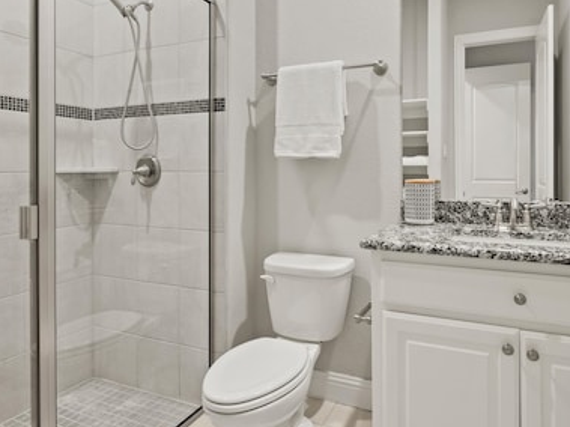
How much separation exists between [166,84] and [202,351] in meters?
1.17

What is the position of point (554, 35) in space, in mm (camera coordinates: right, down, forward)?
(1002, -664, 1351)

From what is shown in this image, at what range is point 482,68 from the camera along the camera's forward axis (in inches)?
58.6

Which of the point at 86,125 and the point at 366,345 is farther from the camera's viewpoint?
the point at 366,345

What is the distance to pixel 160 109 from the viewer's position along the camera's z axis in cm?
177

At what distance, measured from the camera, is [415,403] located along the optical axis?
1216 mm

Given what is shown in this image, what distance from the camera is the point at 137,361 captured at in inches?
70.4

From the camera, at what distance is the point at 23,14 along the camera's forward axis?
4.34ft

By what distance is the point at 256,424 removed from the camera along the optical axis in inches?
50.6

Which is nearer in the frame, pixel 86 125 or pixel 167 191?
pixel 86 125

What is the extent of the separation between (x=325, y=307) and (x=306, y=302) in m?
0.08

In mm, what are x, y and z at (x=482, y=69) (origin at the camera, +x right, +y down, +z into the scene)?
(781, -570, 1488)

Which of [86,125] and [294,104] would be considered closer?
[86,125]

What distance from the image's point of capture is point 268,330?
212 cm

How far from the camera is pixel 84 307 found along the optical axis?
1.56 m

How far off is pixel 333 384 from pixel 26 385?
1168mm

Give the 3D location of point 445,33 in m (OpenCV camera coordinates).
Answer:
(0.66, -0.74, 1.54)

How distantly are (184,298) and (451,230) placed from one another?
117 cm

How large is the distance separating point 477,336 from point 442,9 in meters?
1.26

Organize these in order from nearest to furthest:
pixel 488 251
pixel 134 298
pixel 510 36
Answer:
pixel 488 251 < pixel 510 36 < pixel 134 298

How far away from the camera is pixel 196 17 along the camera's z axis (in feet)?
5.96

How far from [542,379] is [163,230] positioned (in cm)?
147

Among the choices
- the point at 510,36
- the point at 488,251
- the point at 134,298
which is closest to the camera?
the point at 488,251
